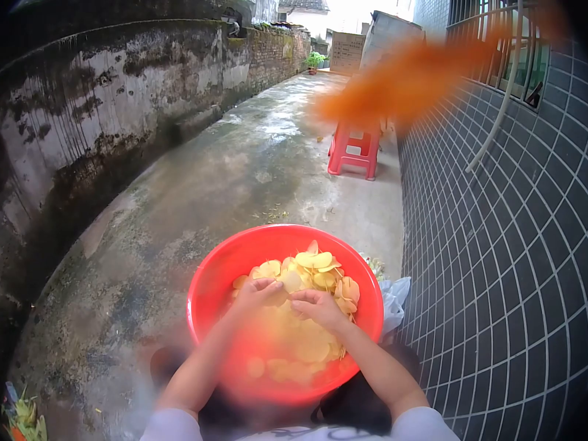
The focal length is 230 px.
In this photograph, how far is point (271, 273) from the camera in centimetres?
70.4

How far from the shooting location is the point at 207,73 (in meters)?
2.065

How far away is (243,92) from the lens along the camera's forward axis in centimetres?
306.7

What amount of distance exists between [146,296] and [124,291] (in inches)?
6.06

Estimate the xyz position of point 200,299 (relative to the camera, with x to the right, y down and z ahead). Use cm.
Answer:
(-25.1, 21.4, 54.5)

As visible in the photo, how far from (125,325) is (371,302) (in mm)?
1047

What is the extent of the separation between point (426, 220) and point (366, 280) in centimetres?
59.9

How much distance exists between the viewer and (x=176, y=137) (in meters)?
1.889

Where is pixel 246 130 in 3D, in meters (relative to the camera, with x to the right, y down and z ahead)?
(-0.519, -1.005, 2.337)

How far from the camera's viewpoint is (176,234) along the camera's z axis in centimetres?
120.6

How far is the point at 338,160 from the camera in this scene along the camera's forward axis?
1.704m

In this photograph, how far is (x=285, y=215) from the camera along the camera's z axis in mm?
1402

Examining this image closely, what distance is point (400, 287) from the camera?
0.924 meters

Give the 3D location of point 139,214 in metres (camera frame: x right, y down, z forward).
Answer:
(-1.061, -0.050, 1.294)

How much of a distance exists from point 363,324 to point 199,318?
1.473 feet

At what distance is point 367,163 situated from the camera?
1698mm

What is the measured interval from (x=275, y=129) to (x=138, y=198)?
5.396 ft

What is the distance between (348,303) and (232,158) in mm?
1608
